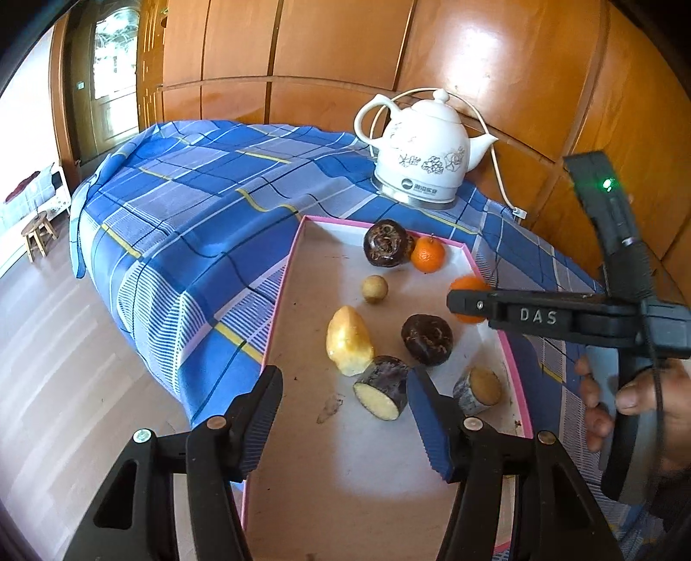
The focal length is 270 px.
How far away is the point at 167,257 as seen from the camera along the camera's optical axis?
22.5 cm

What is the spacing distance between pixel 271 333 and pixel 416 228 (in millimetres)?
252

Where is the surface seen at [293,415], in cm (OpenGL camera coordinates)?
(-3.3, -7.5, -16.1)

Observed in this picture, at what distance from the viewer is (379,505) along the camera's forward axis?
12.8 cm

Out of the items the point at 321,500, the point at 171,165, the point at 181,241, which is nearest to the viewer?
the point at 321,500

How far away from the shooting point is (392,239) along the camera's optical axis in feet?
0.821

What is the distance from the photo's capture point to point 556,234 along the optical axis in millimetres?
440

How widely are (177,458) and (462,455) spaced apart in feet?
0.284

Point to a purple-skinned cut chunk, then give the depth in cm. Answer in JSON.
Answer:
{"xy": [382, 387], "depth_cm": 14.8}

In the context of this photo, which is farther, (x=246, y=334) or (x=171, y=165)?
(x=171, y=165)

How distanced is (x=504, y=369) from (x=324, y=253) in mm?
205

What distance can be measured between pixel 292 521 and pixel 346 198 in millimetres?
376

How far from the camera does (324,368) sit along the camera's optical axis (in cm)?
18.9

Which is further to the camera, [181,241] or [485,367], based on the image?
[181,241]

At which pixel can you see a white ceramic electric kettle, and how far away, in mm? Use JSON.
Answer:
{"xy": [421, 151], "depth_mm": 330}

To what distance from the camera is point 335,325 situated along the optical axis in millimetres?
184

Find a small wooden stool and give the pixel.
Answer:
(34,232)

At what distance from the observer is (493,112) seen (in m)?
0.369

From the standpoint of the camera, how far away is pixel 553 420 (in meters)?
0.178

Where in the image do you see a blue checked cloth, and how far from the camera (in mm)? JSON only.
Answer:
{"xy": [182, 225], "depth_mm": 257}

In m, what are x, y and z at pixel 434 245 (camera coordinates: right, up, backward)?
(0.093, 0.058, -0.259)
